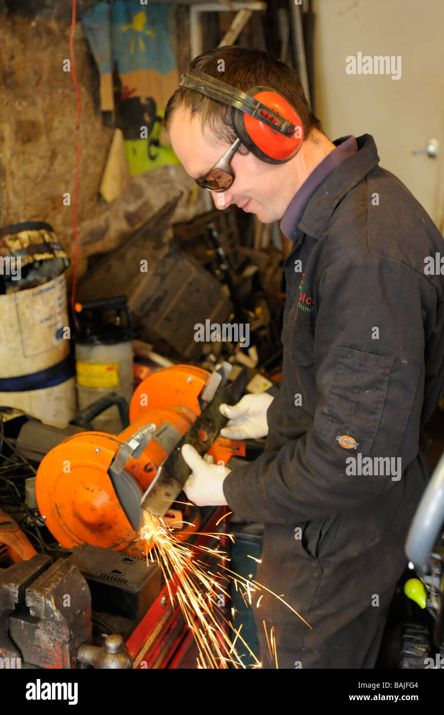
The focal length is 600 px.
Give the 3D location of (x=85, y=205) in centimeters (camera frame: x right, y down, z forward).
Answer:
(-93, -104, 411)

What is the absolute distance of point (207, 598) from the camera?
2303 mm

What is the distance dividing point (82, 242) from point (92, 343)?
1133 mm

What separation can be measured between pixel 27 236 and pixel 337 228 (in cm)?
182

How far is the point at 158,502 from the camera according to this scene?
5.77 ft

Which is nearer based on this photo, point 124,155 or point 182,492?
point 182,492

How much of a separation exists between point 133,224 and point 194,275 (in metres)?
0.78

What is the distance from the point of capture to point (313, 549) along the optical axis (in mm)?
1770

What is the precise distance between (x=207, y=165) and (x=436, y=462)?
136 inches

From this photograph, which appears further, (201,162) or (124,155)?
(124,155)

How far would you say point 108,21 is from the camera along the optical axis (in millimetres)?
4059

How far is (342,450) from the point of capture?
4.72 feet

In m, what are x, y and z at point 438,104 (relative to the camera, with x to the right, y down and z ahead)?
(2.02, -2.36, 5.58)

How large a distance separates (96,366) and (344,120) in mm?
4193

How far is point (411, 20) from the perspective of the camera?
214 inches

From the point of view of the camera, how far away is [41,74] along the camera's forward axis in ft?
11.3

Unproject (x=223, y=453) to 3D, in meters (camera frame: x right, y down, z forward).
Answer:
(0.00, 0.39, 2.43)

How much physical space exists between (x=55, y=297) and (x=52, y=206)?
1017 millimetres

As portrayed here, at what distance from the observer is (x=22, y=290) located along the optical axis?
2.81m

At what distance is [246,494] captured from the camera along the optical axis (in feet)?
5.63
